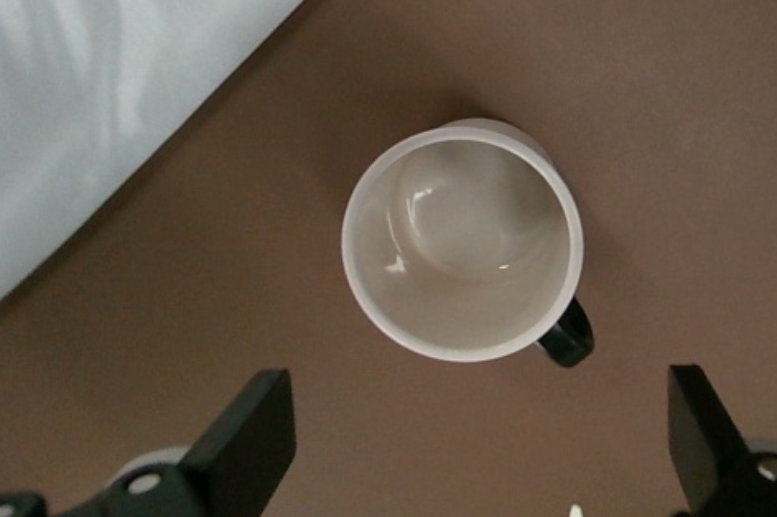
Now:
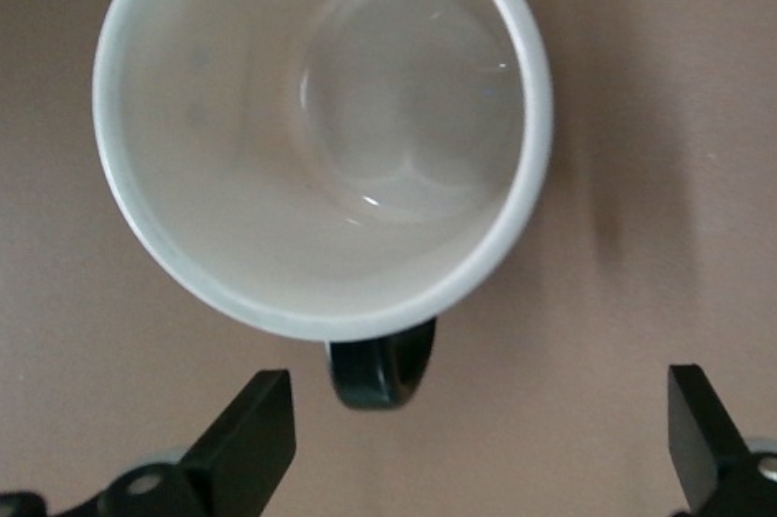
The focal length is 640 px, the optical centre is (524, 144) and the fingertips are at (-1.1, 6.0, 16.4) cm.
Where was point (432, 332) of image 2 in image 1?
[580, 307]
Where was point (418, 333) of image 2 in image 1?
[571, 312]
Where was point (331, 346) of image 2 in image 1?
[539, 341]
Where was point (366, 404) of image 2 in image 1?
[575, 358]
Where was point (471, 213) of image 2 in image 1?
[554, 235]
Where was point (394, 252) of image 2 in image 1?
[535, 282]
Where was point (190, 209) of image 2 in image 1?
[432, 328]
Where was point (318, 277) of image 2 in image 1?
[512, 316]
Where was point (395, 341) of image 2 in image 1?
[565, 321]
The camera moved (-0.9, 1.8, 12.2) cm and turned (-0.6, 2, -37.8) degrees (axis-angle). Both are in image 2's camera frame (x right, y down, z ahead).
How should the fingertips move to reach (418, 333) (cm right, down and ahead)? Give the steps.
Match in image 1: (571, 312)
Lens distortion: small
Without the rotation = (571, 312) rotated by (0.6, -2, 37.8) degrees = (440, 292)
Disparity in y = 292 − 333 = -41 px
Pixels from centre = 292 − 144 = 148 px
Depth = (focal length × move down − pixels from centre × move ahead) / disparity = (640 × 1.8 − 148 × 12.2) / (-41) = (1152 − 1805.6) / (-41) = -653.6 / (-41) = 15.9 cm
Right of the camera = (x − centre x) × depth / focal length = (418 − 524) × 15.9 / 640 = -2.6 cm
Down from the camera = (y − centre y) × depth / focal length = (333 − 144) × 15.9 / 640 = 4.7 cm
From the fingertips = (right, down, depth) − fingertips = (-2.6, 4.7, 15.9) − (-1.1, 6.0, 16.4) = (-1.5, -1.3, -0.5) cm
Between the fingers? maybe
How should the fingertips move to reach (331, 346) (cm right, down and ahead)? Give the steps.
Match in image 1: (539, 341)
Lens distortion: small
Without the rotation = (539, 341) rotated by (0.6, -2, 37.8) degrees = (396, 296)
Disparity in x = 396 − 331 = 65 px
Pixels from centre = 396 − 524 = -128 px
Depth = (focal length × move right − pixels from centre × move ahead) / disparity = (640 × (-0.9) − (-128) × 12.2) / 65 = (-576 − (-1561.6)) / 65 = 985.6 / 65 = 15.2 cm
Right of the camera = (x − centre x) × depth / focal length = (331 − 524) × 15.2 / 640 = -4.6 cm
Down from the camera = (y − centre y) × depth / focal length = (346 − 144) × 15.2 / 640 = 4.8 cm
From the fingertips = (right, down, depth) − fingertips = (-4.6, 4.8, 15.2) − (-1.1, 6.0, 16.4) = (-3.5, -1.2, -1.2) cm
Between the fingers? maybe
